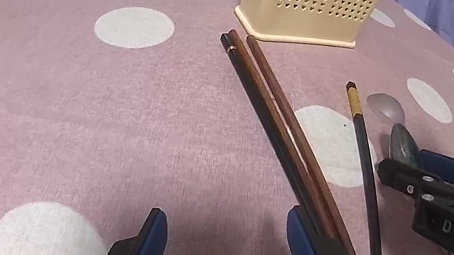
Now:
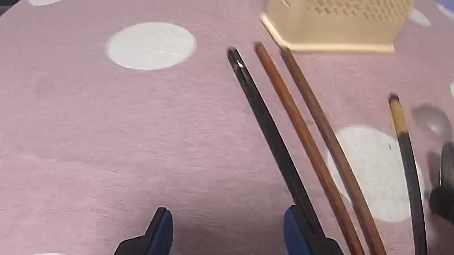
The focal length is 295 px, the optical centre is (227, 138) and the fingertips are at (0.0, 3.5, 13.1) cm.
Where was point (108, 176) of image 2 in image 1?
[96, 135]
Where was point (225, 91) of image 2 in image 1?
[200, 69]
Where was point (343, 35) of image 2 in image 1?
[309, 29]
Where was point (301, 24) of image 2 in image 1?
[270, 16]
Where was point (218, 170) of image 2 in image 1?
[193, 133]
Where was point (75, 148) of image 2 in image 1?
[65, 111]
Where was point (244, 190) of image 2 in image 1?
[215, 151]
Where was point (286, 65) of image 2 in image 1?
[254, 51]
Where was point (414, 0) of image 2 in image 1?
[379, 3]
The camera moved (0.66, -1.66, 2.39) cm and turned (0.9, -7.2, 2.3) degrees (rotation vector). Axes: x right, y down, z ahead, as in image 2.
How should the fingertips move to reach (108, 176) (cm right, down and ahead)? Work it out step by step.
Same point in image 1: (96, 135)
Lens distortion: too large to triangulate
Depth by eye ~ 14.6 cm
Right of the camera ~ -6.3 cm
Down from the camera ~ 2.0 cm
Offset = (right, down, depth) - fingertips = (-6.3, 2.0, 14.6) - (0.0, 3.5, 13.1) = (-6.3, -1.5, 1.5) cm
Between the fingers? no
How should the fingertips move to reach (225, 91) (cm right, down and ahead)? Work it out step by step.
Same point in image 1: (200, 69)
Lens distortion: too large to triangulate
Depth by eye ~ 19.4 cm
Right of the camera = (x - centre x) * depth / focal length = (225 - 227) * 19.4 / 295 = -0.1 cm
Down from the camera = (y - centre y) * depth / focal length = (91 - 138) * 19.4 / 295 = -3.1 cm
Offset = (right, down, depth) - fingertips = (-0.1, -3.1, 19.4) - (0.0, 3.5, 13.1) = (-0.1, -6.6, 6.3) cm
Between the fingers? no
